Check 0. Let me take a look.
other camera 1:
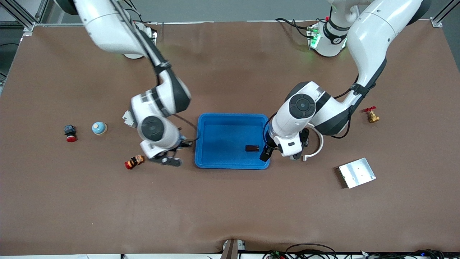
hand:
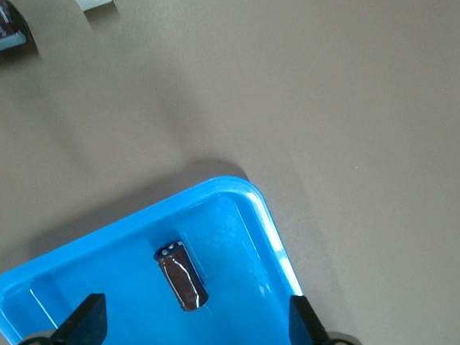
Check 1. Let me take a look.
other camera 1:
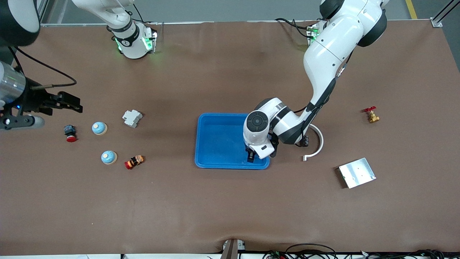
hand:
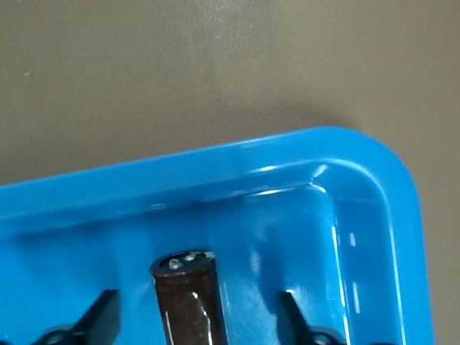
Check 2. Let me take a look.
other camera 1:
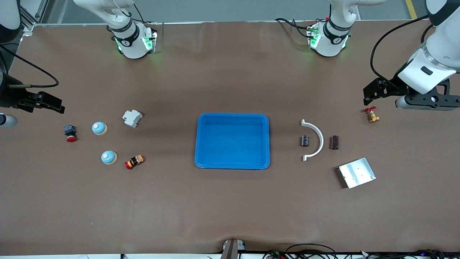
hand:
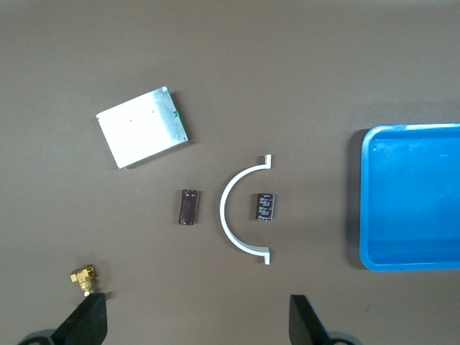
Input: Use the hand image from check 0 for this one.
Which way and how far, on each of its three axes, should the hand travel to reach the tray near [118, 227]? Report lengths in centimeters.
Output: left: 7, up: 3, forward: 10
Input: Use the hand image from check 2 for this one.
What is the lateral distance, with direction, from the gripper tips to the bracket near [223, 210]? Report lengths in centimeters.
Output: right: 2
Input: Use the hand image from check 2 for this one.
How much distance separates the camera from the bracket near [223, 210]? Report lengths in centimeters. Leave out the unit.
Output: 58
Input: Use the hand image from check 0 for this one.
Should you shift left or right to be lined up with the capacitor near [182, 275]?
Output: left
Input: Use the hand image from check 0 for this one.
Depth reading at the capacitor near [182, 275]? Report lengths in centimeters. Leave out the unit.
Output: 28
